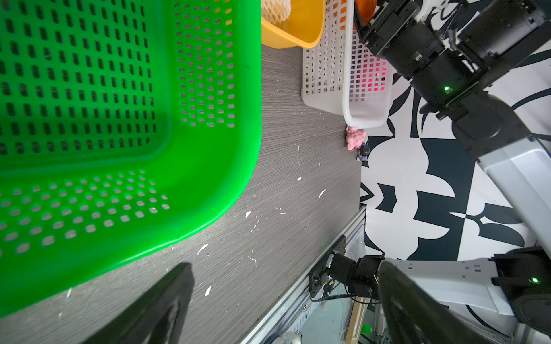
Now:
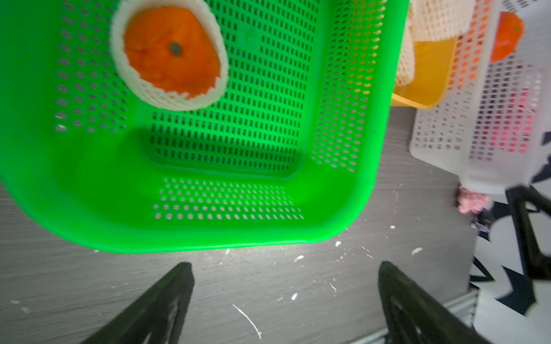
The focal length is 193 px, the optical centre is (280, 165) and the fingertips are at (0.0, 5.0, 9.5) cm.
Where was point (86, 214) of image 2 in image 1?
out of view
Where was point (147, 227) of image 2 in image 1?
out of view
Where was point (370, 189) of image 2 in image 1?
[257, 144]
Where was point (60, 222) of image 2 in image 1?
out of view
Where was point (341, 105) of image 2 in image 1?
[202, 37]
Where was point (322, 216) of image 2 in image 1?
[201, 194]
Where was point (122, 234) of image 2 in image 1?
out of view
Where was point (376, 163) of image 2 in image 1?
[260, 110]
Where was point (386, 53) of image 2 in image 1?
out of view
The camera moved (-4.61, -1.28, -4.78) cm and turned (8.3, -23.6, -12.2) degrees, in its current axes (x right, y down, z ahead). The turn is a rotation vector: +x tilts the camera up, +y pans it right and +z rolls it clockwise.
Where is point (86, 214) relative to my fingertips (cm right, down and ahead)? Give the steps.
In image 1: out of view, so can't triangulate
Depth by eye ≈ 11.1 cm
Right of the camera ≈ -11.2 cm
Down from the camera ≈ 2.6 cm
From the fingertips = (right, down, depth) − fingertips = (-11.2, 2.6, 11.1) − (0.0, 5.0, 9.5) = (-11.2, -2.4, 1.6) cm
If I closed now, would that point be between the fingertips? no
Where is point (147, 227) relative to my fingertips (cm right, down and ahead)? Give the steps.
In image 1: out of view, so can't triangulate
Depth by eye ≈ 12.6 cm
Right of the camera ≈ -8.7 cm
Down from the camera ≈ 3.8 cm
From the fingertips = (right, down, depth) − fingertips = (-8.7, 3.8, 12.6) − (0.0, 5.0, 9.5) = (-8.7, -1.2, 3.1) cm
If I closed now, would that point be between the fingertips? no
